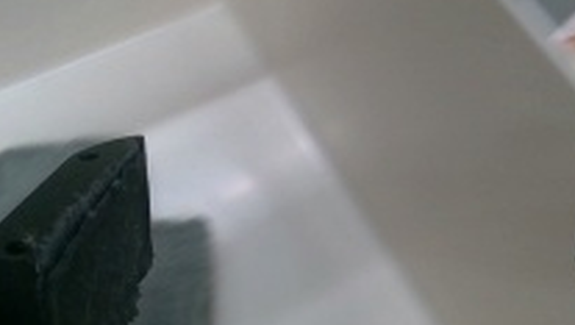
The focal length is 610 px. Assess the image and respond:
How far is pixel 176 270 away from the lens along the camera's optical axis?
0.235 metres

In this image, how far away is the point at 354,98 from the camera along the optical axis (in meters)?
0.224

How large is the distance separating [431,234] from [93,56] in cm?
16.6

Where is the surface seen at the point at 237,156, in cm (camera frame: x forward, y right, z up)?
(25.9, -2.1, 0.3)

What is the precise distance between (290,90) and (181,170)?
0.193ft

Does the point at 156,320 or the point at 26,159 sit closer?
the point at 156,320

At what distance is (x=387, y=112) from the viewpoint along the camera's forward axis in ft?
0.680

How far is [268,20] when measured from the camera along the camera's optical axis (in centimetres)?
25.7

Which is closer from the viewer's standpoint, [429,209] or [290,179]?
[429,209]

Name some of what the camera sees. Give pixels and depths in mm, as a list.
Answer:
- glove [176,315]: 230 mm

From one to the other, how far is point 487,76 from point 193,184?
5.37 inches

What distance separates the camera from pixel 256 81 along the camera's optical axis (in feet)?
0.896

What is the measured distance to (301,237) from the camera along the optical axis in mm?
248

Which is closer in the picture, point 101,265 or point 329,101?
point 101,265

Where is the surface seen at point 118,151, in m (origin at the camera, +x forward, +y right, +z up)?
(0.092, -0.025, 0.002)

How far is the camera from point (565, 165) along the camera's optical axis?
0.143 m

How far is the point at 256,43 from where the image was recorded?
10.91 inches

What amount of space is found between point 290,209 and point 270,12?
0.272ft
